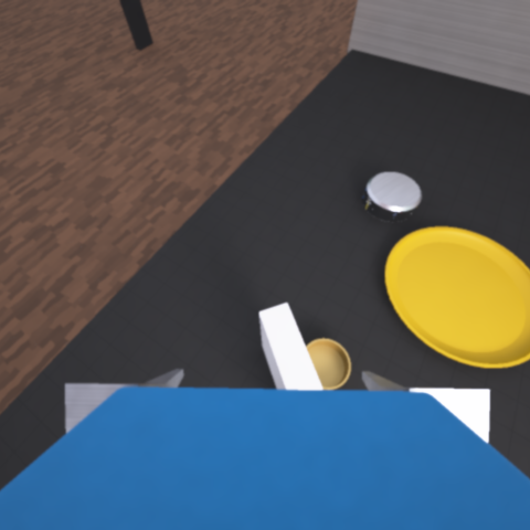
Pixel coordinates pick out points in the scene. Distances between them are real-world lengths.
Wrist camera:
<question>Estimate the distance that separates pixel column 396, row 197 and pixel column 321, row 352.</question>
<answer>10.6 in</answer>
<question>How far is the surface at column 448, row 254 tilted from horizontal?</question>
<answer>0 deg</answer>
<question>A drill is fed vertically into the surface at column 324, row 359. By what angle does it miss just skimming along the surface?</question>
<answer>90 deg</answer>
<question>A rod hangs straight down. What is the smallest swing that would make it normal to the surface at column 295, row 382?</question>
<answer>0 deg</answer>
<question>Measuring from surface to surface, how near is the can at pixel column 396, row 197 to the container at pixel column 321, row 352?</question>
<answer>8.9 in</answer>
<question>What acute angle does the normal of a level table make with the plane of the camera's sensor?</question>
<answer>60 deg</answer>
